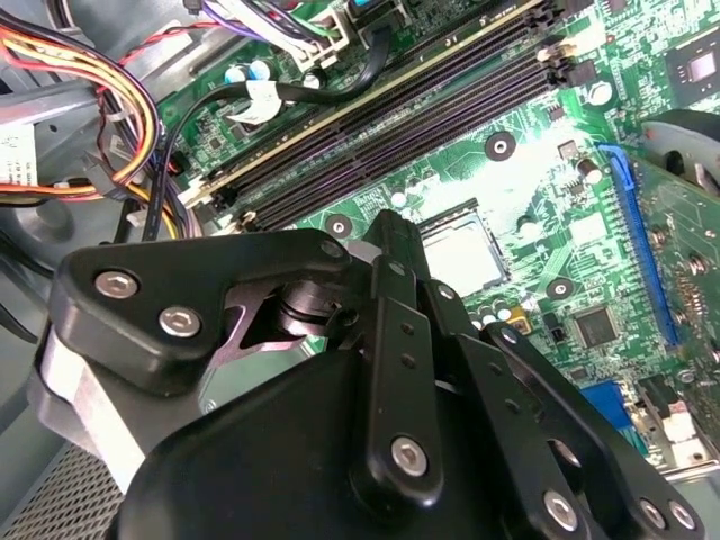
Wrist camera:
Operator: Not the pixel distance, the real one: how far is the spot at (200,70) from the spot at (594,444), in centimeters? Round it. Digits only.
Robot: 19
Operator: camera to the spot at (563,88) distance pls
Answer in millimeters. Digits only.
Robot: 152
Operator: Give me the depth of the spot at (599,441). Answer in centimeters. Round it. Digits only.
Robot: 9
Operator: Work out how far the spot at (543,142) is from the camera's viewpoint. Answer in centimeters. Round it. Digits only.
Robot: 17
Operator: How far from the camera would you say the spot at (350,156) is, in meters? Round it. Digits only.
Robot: 0.18
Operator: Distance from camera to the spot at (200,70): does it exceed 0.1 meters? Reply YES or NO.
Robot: YES
